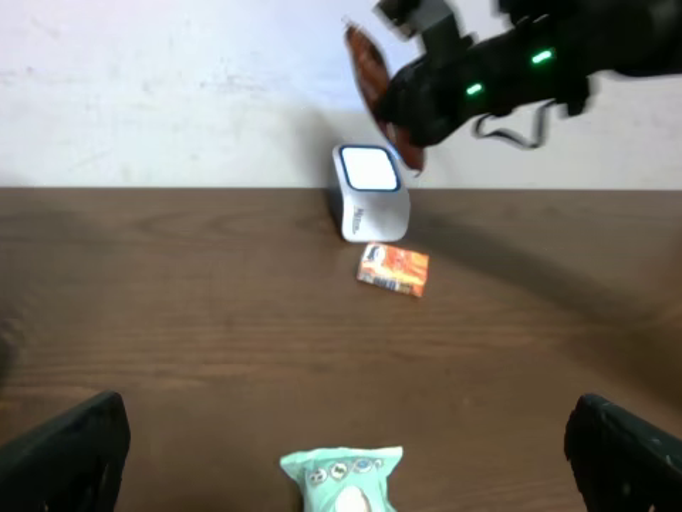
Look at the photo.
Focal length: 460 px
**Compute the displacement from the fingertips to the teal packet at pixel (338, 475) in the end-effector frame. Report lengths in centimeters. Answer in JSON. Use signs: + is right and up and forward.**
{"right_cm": -0.3, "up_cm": -19.3, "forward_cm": 14.0}

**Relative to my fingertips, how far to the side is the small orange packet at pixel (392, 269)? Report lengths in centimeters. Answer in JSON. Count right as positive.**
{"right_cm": 5.6}

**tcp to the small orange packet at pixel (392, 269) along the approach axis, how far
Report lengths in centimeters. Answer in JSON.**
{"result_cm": 40.1}

